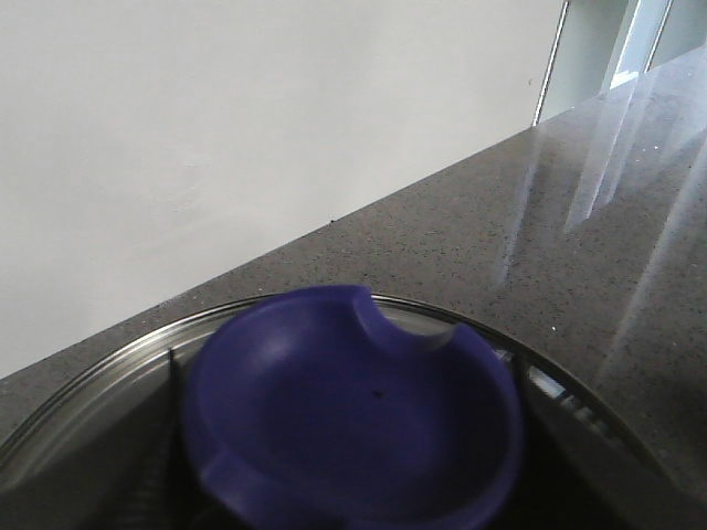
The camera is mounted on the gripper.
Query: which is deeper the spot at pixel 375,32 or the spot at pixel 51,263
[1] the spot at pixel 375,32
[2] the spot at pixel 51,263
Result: 1
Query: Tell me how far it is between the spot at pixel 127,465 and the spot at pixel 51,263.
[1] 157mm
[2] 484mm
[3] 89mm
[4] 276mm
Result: 4
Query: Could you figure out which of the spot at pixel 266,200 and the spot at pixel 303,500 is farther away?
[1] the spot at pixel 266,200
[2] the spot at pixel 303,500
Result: 1
